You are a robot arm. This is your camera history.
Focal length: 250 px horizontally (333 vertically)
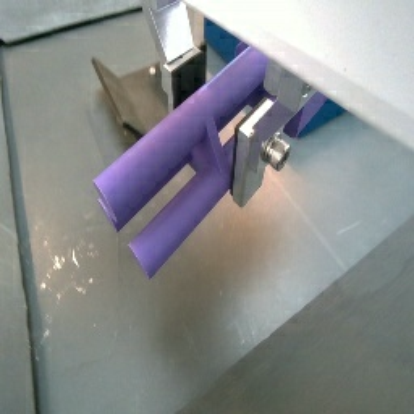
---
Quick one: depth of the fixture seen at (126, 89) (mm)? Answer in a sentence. The estimated depth of the fixture seen at (126, 89) from the camera is 347 millimeters.
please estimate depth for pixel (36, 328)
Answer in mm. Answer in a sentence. Pixel (36, 328) sits 200 millimeters from the camera.
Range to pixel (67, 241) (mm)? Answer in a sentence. The scene depth at pixel (67, 241) is 239 millimeters.
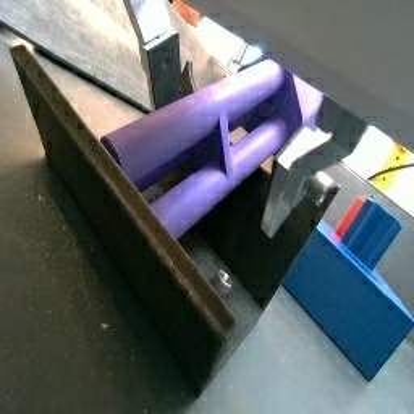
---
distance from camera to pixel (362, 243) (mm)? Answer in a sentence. Along the camera's viewing axis, pixel (362, 243) is 289 millimeters out.
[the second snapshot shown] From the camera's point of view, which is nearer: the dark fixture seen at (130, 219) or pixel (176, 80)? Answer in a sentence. Of the dark fixture seen at (130, 219) and pixel (176, 80), the lower depth value goes to the dark fixture seen at (130, 219).
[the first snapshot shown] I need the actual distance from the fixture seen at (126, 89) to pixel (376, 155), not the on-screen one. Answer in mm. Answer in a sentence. As the crow flies, the fixture seen at (126, 89) to pixel (376, 155) is 322 millimeters.
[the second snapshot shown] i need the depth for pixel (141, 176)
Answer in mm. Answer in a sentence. By my estimate, pixel (141, 176) is 96 millimeters from the camera.
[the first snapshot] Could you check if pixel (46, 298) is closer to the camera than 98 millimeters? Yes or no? No
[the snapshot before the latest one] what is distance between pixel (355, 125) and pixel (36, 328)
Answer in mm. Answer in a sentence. In the real scene, pixel (355, 125) and pixel (36, 328) are separated by 383 millimeters, point to point.
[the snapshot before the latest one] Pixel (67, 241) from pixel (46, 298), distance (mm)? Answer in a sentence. The Euclidean distance from pixel (67, 241) to pixel (46, 298) measures 43 millimeters.
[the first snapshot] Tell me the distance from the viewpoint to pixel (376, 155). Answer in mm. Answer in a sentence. The image puts pixel (376, 155) at a depth of 295 millimeters.
